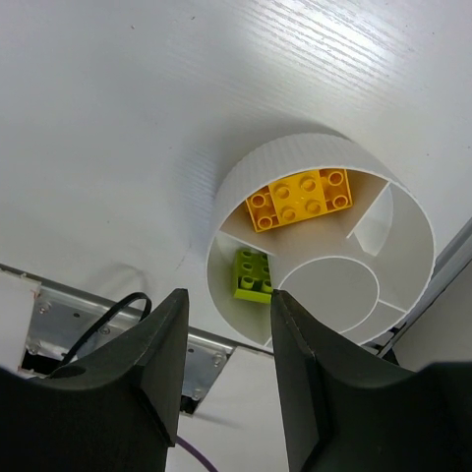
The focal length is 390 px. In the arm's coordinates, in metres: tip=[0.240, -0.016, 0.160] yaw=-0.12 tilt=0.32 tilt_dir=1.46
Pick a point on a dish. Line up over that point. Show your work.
Dish: pixel (308, 147)
Going straight down, the gripper lands at: (230, 194)
Error right in the picture ≈ 0.048 m
Error up in the picture ≈ 0.021 m
Picture right, in the arm's axes = (cos(yaw), sin(yaw)) = (cos(-0.12), sin(-0.12)) = (0.993, -0.120)
Picture up, in the arm's axes = (-sin(yaw), cos(yaw)) = (0.120, 0.993)
Move = error right · picture right + error up · picture up = 0.048 · (0.993, -0.120) + 0.021 · (0.120, 0.993) = (0.050, 0.015) m
Target = tip + move = (0.240, -0.016) + (0.050, 0.015) = (0.290, -0.001) m
Length of the move = √(0.050² + 0.015²) = 0.052 m
Lined up before the move (within 0.02 m)? 0.052 ≥ 0.02, so no
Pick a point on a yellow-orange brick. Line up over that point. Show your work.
Yellow-orange brick: pixel (300, 199)
Going straight down, the gripper lands at: (230, 194)
Error right in the picture ≈ 0.043 m
Error up in the picture ≈ -0.006 m
Picture right, in the arm's axes = (cos(yaw), sin(yaw)) = (cos(-0.12), sin(-0.12)) = (0.993, -0.120)
Picture up, in the arm's axes = (-sin(yaw), cos(yaw)) = (0.120, 0.993)
Move = error right · picture right + error up · picture up = 0.043 · (0.993, -0.120) + (-0.006) · (0.120, 0.993) = (0.042, -0.011) m
Target = tip + move = (0.240, -0.016) + (0.042, -0.011) = (0.282, -0.027) m
Length of the move = √(0.042² + (-0.011)²) = 0.043 m
Lined up before the move (within 0.02 m)? 0.043 ≥ 0.02, so no
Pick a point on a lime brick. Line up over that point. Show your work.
Lime brick: pixel (254, 273)
Going straight down, the gripper lands at: (230, 194)
Error right in the picture ≈ 0.017 m
Error up in the picture ≈ -0.079 m
Picture right, in the arm's axes = (cos(yaw), sin(yaw)) = (cos(-0.12), sin(-0.12)) = (0.993, -0.120)
Picture up, in the arm's axes = (-sin(yaw), cos(yaw)) = (0.120, 0.993)
Move = error right · picture right + error up · picture up = 0.017 · (0.993, -0.120) + (-0.079) · (0.120, 0.993) = (0.007, -0.080) m
Target = tip + move = (0.240, -0.016) + (0.007, -0.080) = (0.247, -0.096) m
Length of the move = √(0.007² + (-0.080)²) = 0.080 m
Lined up before the move (within 0.02 m)? 0.080 ≥ 0.02, so no
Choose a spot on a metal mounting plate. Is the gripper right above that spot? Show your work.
Metal mounting plate: pixel (72, 329)
Going straight down, the gripper lands at: (230, 194)
Error right in the picture ≈ -0.159 m
Error up in the picture ≈ -0.172 m
Picture right, in the arm's axes = (cos(yaw), sin(yaw)) = (cos(-0.12), sin(-0.12)) = (0.993, -0.120)
Picture up, in the arm's axes = (-sin(yaw), cos(yaw)) = (0.120, 0.993)
Move = error right · picture right + error up · picture up = -0.159 · (0.993, -0.120) + (-0.172) · (0.120, 0.993) = (-0.179, -0.152) m
Target = tip + move = (0.240, -0.016) + (-0.179, -0.152) = (0.061, -0.168) m
Length of the move = √((-0.179)² + (-0.152)²) = 0.235 m
Lined up (within 0.02 m)? 0.235 ≥ 0.02, so no
